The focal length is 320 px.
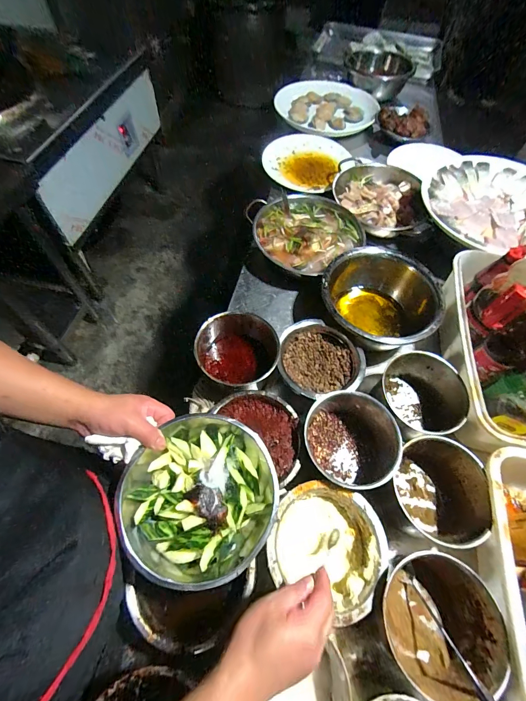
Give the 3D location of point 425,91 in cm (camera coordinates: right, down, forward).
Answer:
(77.5, -123.9, 148.8)

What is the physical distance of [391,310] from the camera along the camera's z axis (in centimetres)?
75.4

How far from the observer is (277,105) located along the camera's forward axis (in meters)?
1.17

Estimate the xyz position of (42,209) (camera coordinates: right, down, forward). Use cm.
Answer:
(-85.5, -55.1, 123.6)

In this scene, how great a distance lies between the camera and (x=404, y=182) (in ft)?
3.04

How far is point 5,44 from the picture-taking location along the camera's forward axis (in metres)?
1.24

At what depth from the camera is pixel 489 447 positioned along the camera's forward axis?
57.6 cm

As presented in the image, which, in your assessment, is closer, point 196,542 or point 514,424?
point 196,542

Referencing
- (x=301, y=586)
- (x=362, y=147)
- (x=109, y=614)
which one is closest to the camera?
(x=301, y=586)

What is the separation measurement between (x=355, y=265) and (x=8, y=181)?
1.28 meters

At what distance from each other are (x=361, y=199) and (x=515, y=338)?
1.859ft

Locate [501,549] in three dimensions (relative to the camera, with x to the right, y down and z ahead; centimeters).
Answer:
(33.6, 27.9, 46.2)

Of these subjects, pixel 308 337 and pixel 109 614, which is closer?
pixel 109 614

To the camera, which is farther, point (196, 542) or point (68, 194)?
point (68, 194)

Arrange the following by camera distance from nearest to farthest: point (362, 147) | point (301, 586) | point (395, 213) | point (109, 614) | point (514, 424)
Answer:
1. point (301, 586)
2. point (109, 614)
3. point (514, 424)
4. point (395, 213)
5. point (362, 147)

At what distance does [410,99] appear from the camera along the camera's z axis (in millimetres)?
1497

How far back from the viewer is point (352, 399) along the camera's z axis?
24.32 inches

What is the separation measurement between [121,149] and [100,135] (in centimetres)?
28.0

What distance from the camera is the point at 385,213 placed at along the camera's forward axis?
0.88 m

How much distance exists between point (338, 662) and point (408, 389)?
46.2 centimetres

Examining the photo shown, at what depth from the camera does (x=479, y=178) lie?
87.1cm

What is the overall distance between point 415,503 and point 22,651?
55.9 cm

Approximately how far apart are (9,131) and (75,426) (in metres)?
1.42
